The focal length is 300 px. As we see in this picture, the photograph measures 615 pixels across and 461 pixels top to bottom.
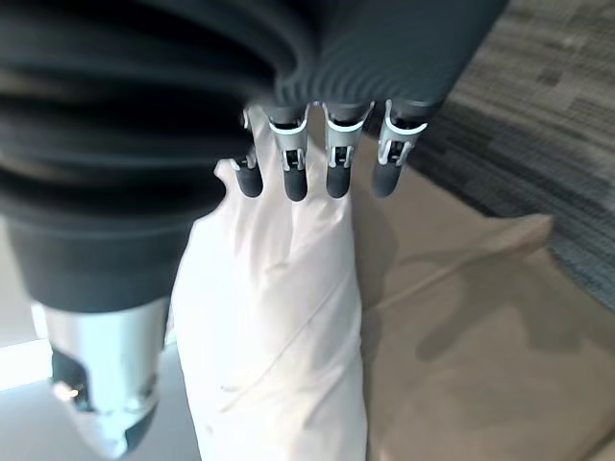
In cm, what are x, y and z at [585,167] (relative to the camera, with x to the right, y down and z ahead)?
(49.4, -13.1, 50.9)

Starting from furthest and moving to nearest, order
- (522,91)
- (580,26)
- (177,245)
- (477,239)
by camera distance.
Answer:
(522,91) → (580,26) → (477,239) → (177,245)

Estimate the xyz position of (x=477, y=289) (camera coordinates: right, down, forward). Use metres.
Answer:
(0.209, 0.050, 0.346)

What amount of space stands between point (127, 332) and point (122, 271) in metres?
0.02

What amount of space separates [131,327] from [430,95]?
0.10 metres

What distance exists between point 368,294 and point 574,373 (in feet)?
0.70

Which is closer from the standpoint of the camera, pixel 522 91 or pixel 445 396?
pixel 445 396

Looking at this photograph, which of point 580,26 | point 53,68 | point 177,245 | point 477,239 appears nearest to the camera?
point 53,68

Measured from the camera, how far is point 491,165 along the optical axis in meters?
0.64

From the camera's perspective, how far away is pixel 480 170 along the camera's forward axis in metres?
0.66

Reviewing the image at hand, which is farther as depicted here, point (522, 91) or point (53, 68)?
point (522, 91)

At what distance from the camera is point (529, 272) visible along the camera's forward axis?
13.65 inches

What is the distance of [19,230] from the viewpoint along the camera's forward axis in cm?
5.8

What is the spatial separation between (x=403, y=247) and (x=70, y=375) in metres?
0.36

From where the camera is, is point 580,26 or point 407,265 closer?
point 407,265

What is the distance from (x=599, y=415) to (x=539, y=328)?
0.09m

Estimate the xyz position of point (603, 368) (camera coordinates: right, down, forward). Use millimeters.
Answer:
(316, 125, 304)

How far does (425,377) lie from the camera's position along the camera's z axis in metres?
0.33

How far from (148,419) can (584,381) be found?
40.1cm

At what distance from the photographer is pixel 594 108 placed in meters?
0.49

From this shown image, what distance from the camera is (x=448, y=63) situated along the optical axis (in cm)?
6.9

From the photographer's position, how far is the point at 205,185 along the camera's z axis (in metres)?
0.07

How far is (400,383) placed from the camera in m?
0.33
